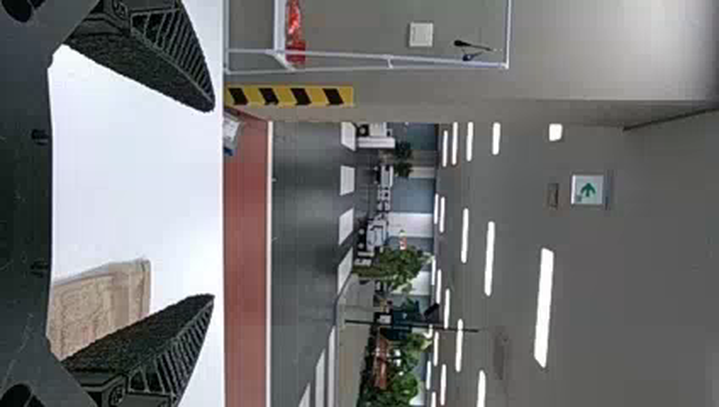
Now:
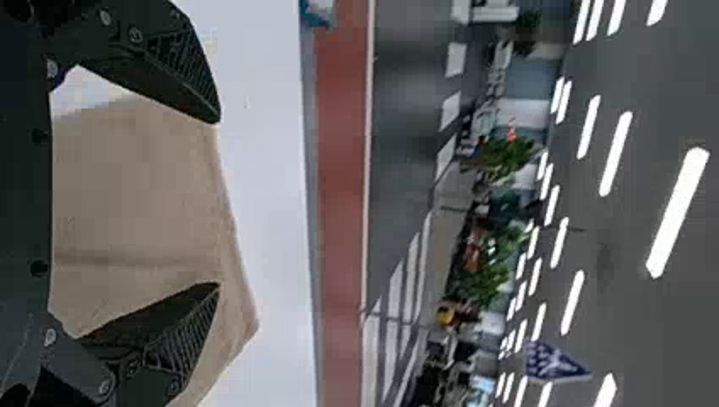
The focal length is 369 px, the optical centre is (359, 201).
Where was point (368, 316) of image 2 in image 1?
out of view
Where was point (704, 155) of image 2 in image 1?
[551, 254]
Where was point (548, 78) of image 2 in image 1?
[427, 195]
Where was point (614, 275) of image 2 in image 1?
[511, 371]
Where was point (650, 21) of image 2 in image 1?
[494, 151]
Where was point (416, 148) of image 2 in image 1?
[317, 262]
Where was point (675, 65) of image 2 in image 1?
[517, 185]
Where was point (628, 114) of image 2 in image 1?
[492, 223]
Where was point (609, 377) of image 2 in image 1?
out of view
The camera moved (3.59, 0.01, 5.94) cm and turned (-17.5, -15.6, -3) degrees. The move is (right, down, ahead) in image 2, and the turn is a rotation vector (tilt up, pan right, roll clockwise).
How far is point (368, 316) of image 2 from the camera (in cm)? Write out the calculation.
Match in image 1: out of view, so can't triangulate
Estimated depth ≈ 414.1 cm
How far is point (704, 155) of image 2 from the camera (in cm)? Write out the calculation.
Match in image 1: (551, 254)
Lens distortion: small
Without the rotation = (551, 254) rotated by (17.5, 15.6, 3) degrees = (703, 154)
Disparity in x = 703 − 704 = -1 px, too small to triangulate
Estimated depth ≈ 307.8 cm
